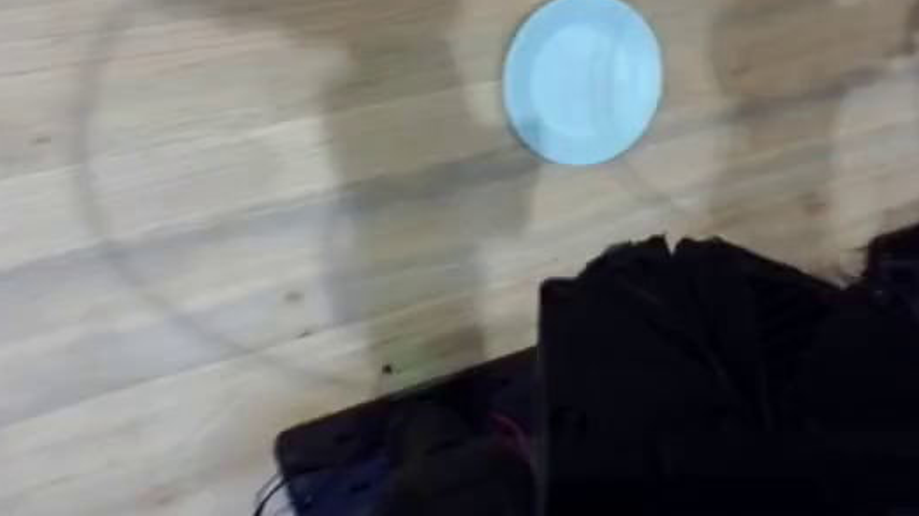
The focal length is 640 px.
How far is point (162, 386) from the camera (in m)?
0.397
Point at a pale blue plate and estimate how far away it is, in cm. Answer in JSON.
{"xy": [583, 69], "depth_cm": 43.5}
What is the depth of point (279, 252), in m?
0.402
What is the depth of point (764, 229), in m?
0.519
